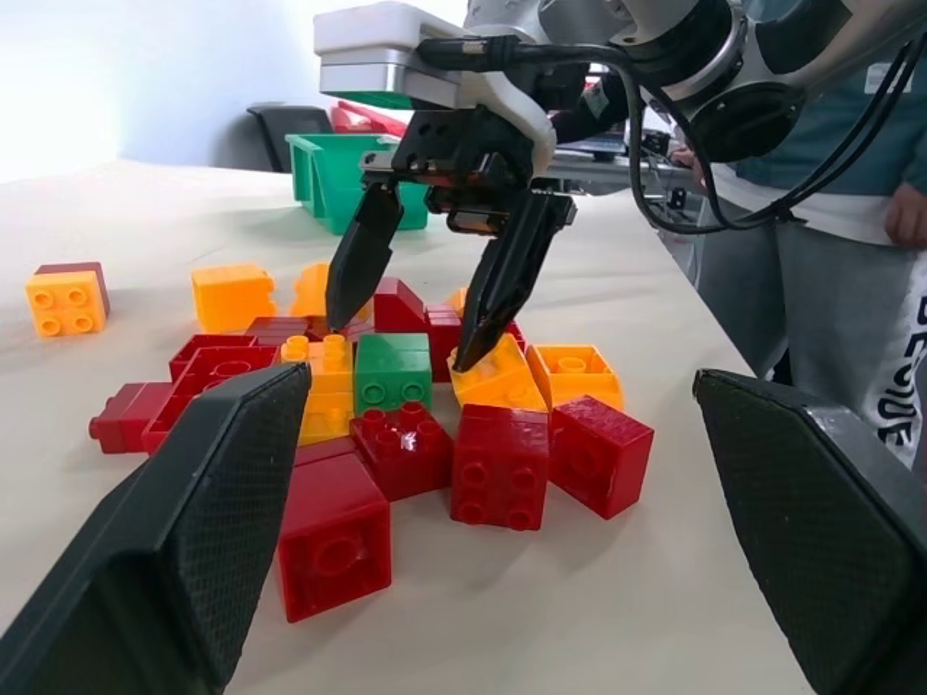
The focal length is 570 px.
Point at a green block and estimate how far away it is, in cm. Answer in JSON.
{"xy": [394, 361], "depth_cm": 22.0}
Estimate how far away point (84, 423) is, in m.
0.226
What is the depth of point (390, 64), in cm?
17.9
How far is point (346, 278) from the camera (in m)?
0.262
